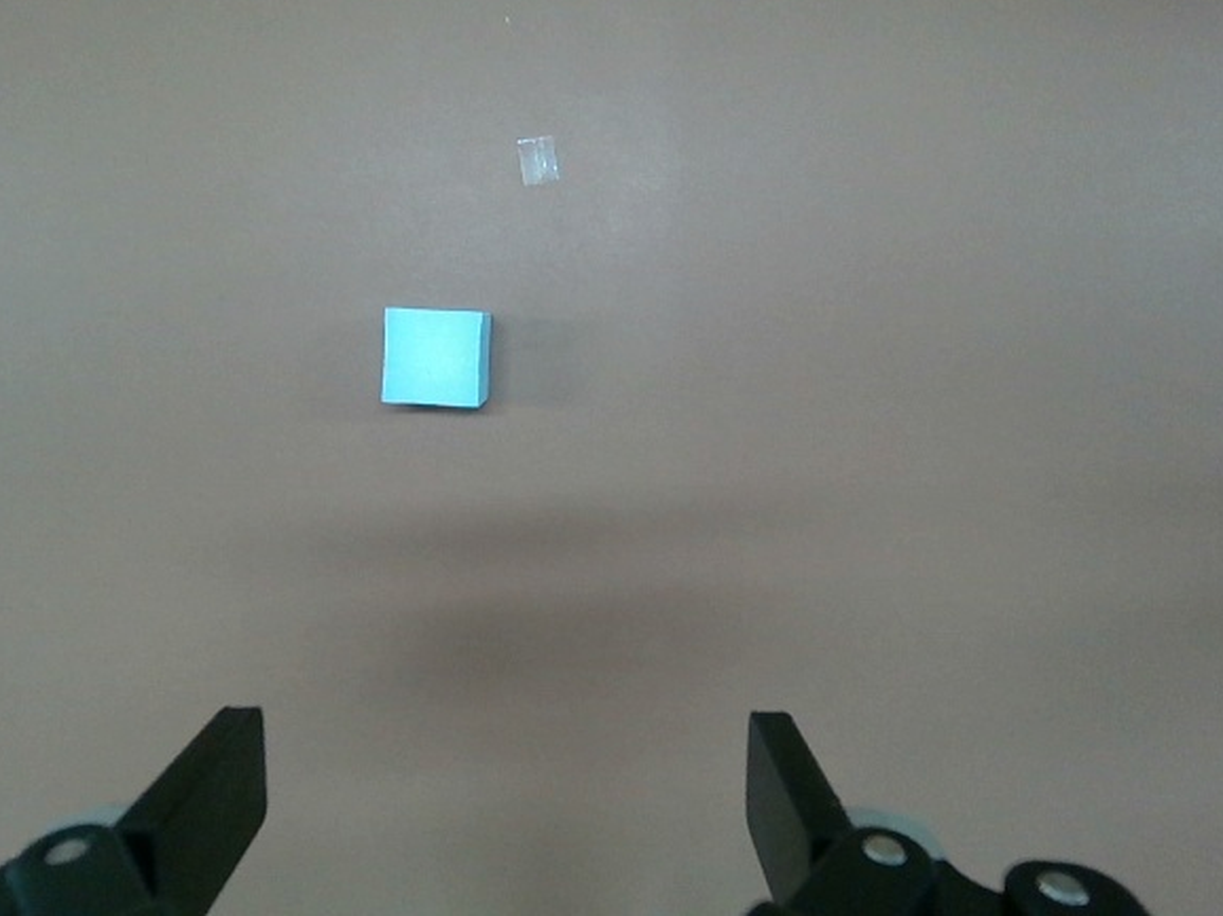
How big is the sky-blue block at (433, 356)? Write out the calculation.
Physical span ≈ 6.7 cm
Opposite edges: (383, 355), (486, 359)
Span in pixels = sqrt((486 - 383)^2 + (359 - 355)^2) = 103 px
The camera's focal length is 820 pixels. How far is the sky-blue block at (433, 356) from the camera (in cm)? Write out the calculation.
Depth = focal length * physical span / span in pixels = 820 * 6.7 / 103 = 53.3 cm
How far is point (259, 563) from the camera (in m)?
0.587
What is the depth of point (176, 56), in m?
0.539
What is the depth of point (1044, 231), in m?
0.560
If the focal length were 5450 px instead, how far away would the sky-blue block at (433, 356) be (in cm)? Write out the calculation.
Depth = focal length * physical span / span in pixels = 5450 * 6.7 / 103 = 354.5 cm
